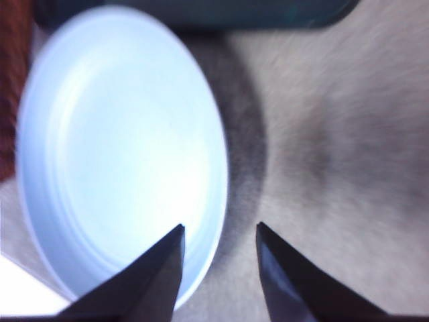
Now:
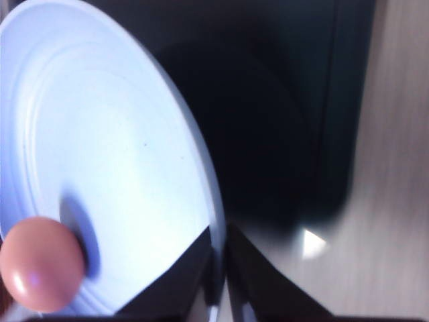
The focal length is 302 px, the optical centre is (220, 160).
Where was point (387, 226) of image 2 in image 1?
out of view
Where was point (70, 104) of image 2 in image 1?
out of view
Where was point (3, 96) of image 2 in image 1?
out of view
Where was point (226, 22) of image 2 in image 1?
out of view
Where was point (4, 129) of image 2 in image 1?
out of view
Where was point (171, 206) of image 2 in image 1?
out of view
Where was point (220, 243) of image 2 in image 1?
on the gripper
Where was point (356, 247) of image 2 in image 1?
[383, 11]
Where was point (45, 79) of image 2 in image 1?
out of view
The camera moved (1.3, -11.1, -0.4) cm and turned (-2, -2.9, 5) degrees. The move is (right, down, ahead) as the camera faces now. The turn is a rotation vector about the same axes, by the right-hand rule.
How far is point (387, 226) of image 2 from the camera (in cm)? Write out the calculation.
In image 1: out of view, so can't triangulate
Estimated depth ≈ 12.1 cm
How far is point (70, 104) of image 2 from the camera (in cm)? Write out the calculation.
In image 1: out of view, so can't triangulate
Estimated depth ≈ 16.6 cm
